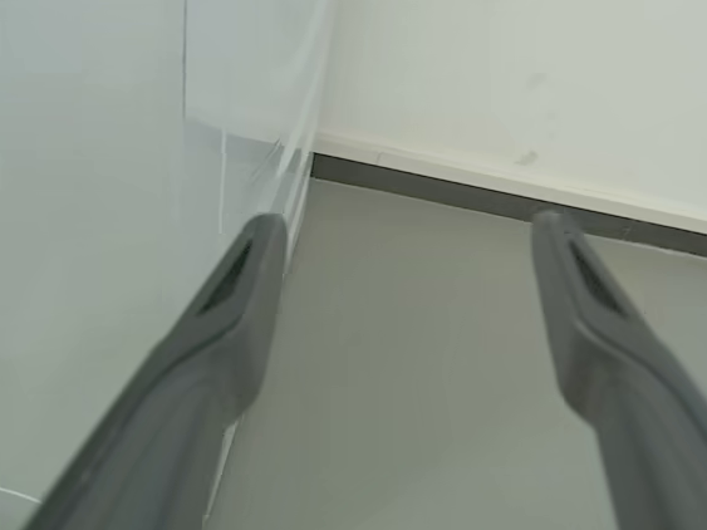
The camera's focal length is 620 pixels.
is the dark skirting at pixel 471,196 behind the washing machine at pixel 38,65 depth-wise
Return a boolean.
True

More than 200 centimeters between the camera and the spot at 403,69? Return a boolean.
False

What is the direct line distance between the dark skirting at pixel 471,196 and the washing machine at pixel 38,65?
Close to 77.1 centimeters.

Camera distance of the spot at 563,96?
I'd say 81.7 centimeters.

I want to know how far the spot at 141,529 is from the camera.
Depth: 6.9 centimeters.

